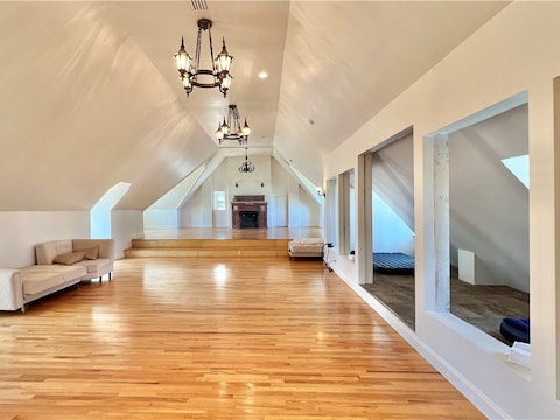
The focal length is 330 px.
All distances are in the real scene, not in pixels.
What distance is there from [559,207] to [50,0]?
3884 millimetres

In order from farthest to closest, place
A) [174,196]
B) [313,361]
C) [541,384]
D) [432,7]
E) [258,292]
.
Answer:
[174,196] → [258,292] → [313,361] → [432,7] → [541,384]

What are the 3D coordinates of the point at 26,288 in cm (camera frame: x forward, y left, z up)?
(391, 328, -102)

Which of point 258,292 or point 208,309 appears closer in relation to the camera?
point 208,309

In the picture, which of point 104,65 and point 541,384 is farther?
point 104,65

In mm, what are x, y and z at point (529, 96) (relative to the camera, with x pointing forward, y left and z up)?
(1845, -1300, 600)

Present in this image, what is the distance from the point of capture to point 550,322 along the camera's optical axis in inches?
68.0

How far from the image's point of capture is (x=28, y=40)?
2797mm

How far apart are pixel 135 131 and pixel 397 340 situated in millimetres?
5309

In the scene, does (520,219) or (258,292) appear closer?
(520,219)

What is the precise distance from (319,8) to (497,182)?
7.88ft

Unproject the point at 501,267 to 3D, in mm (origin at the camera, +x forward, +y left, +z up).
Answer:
(4801, -3024, -799)

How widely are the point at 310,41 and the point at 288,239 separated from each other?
262 inches

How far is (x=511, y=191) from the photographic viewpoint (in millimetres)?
3455

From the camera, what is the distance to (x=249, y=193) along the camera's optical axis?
1542 cm

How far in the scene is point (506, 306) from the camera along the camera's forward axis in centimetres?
406

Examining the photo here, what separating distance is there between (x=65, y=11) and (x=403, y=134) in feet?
11.5

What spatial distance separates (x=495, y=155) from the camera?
313 cm

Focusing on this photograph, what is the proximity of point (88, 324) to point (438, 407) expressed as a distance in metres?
3.49

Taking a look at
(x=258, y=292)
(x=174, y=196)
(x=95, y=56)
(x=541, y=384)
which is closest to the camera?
(x=541, y=384)

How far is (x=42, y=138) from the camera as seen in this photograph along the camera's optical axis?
13.2 ft

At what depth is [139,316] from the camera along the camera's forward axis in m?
3.85

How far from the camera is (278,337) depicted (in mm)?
3283
